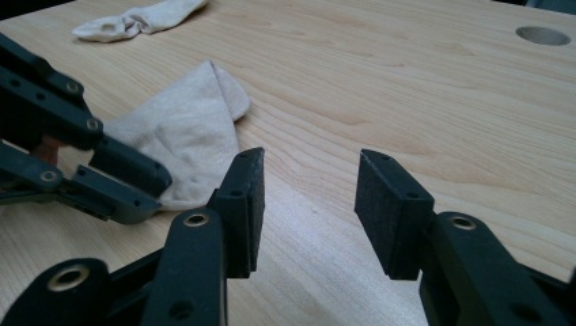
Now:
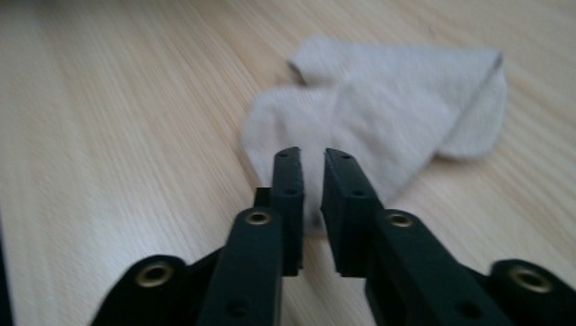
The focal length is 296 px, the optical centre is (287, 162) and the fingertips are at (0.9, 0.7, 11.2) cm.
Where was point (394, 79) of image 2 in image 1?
[177, 107]
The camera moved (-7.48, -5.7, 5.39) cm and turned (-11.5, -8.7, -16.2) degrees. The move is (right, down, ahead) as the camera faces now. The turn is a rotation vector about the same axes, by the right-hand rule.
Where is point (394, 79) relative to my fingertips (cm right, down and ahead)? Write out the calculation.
Same point in image 1: (177, 107)
Lens distortion: small
With the camera's turn undone = (177, 107) rotated by (11.5, 8.7, 16.2) degrees = (248, 23)
Parallax in x = 248 - 394 = -146 px
Pixels from centre = 248 - 287 = -39 px
Depth = (focal length * move right - pixels from centre * move ahead) / parallax = (296 * (-7.48) - (-39) * 5.39) / (-146) = (-2214.08 - (-210.21)) / (-146) = -2003.87 / (-146) = 13.7 cm
Right of the camera = (x - centre x) * depth / focal length = (394 - 287) * 13.7 / 296 = 5.0 cm
Down from the camera = (y - centre y) * depth / focal length = (79 - 162) * 13.7 / 296 = -3.8 cm
From the fingertips = (right, down, depth) - fingertips = (5.0, -3.8, 13.7) - (0.9, 0.7, 11.2) = (4.1, -4.5, 2.5) cm
Between the fingers? no
